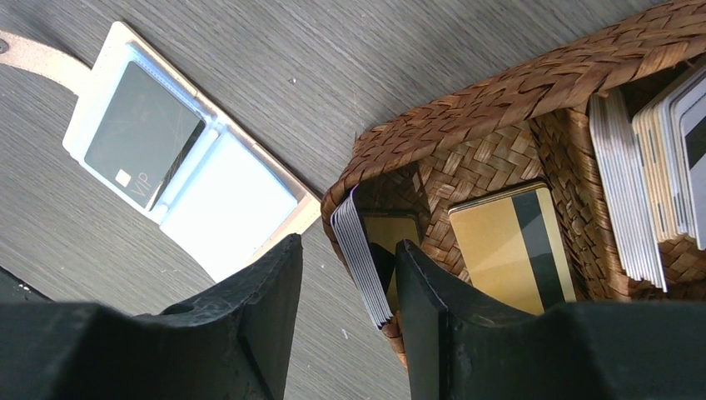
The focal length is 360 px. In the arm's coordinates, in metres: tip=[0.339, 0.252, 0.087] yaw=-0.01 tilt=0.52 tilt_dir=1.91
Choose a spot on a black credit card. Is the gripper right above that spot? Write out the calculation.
Black credit card: pixel (151, 128)
Spot straight below the gripper: (373, 182)
Gap right in the picture ≈ -0.136 m
Gap up in the picture ≈ 0.030 m
Picture right, in the arm's axes = (cos(yaw), sin(yaw)) = (cos(-0.01), sin(-0.01)) = (1.000, -0.010)
Picture up, in the arm's axes = (-sin(yaw), cos(yaw)) = (0.010, 1.000)
Move = gap right × picture right + gap up × picture up = -0.136 × (1.000, -0.010) + 0.030 × (0.010, 1.000) = (-0.136, 0.031) m
Goal = tip + move = (0.339, 0.252) + (-0.136, 0.031) = (0.203, 0.283) m
Length of the move = √((-0.136)² + 0.031²) = 0.139 m
Lined up (within 0.02 m)? 0.139 ≥ 0.02, so no
